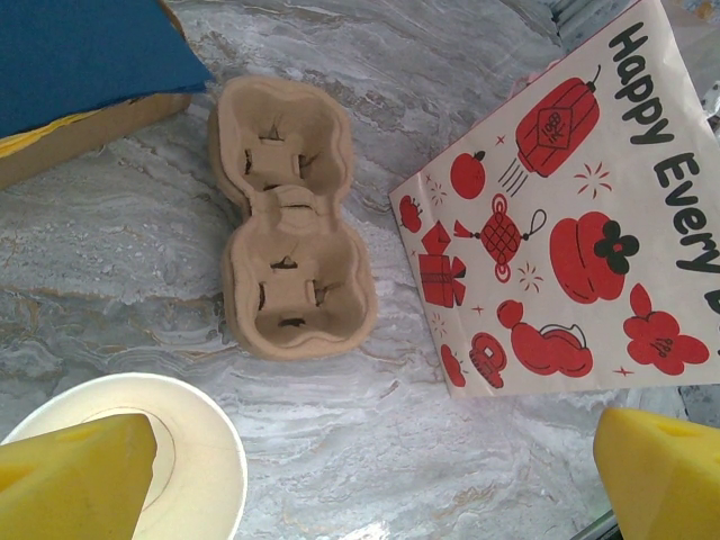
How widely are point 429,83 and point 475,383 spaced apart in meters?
0.350

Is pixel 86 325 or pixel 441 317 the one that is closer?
pixel 86 325

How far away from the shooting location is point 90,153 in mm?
318

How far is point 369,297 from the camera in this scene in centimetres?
32.8

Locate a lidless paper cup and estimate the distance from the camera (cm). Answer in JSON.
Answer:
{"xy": [169, 450], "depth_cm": 25.7}

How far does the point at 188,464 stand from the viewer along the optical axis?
239 millimetres

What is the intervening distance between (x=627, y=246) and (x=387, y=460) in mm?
248

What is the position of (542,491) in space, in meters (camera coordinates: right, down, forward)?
(0.181, 0.225, 0.446)

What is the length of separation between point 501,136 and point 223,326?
0.248m

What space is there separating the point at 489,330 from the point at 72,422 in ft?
0.947

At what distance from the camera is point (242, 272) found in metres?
0.288

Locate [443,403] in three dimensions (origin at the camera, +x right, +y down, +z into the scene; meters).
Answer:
(0.074, 0.125, 0.414)

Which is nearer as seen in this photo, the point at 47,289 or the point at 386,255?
the point at 47,289

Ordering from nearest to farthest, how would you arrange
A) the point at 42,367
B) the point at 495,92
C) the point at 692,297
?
1. the point at 692,297
2. the point at 42,367
3. the point at 495,92

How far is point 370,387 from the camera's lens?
38.1 centimetres

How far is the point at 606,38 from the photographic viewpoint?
24.0 cm

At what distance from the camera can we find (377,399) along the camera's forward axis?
1.251ft

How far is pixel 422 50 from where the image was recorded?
535 mm
